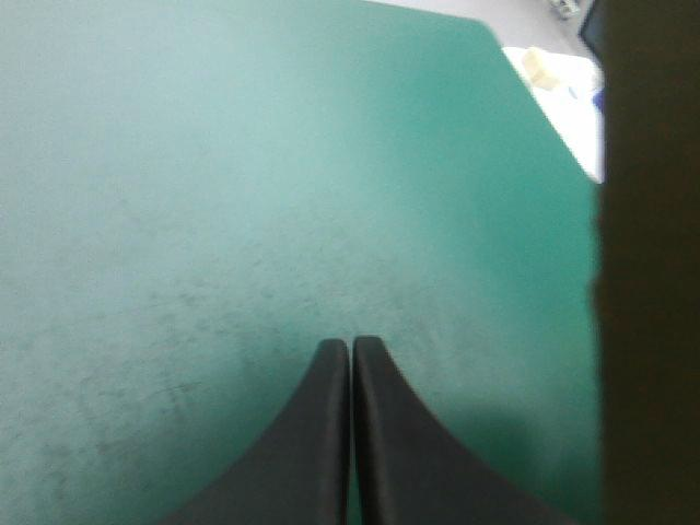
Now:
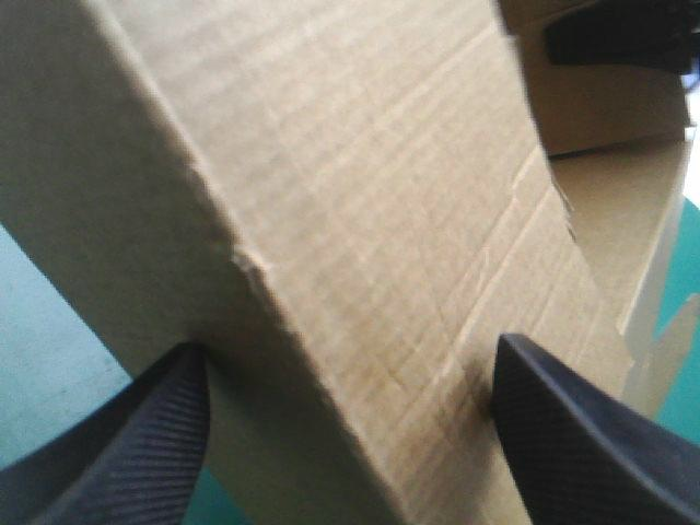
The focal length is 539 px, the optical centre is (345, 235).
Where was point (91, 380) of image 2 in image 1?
[163, 308]
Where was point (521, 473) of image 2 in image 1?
on the gripper
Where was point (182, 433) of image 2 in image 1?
on the gripper
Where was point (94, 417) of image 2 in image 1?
on the gripper
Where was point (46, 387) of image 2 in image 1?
[116, 302]
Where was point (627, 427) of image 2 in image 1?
on the gripper
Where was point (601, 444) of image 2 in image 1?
on the gripper
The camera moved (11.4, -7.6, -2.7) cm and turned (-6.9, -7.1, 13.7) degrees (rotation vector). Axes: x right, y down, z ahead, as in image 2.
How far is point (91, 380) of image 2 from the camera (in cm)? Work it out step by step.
In image 1: (163, 308)
Lens distortion: small
With the camera's turn undone = (163, 308) rotated by (6.9, 7.1, -13.7) degrees = (250, 273)
Shift in x = 250 − 91 = 159 px
Pixels from centre = 250 − 345 = -95 px
Depth = (focal length × move right − pixels from centre × move ahead) / shift = (539 × 11.4 − (-95) × (-2.7)) / 159 = (6144.6 − 256.5) / 159 = 5888.1 / 159 = 37.0 cm
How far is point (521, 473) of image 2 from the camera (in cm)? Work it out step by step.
In image 1: it moves with the camera, so can't triangulate
Depth by eye ≈ 10.5 cm
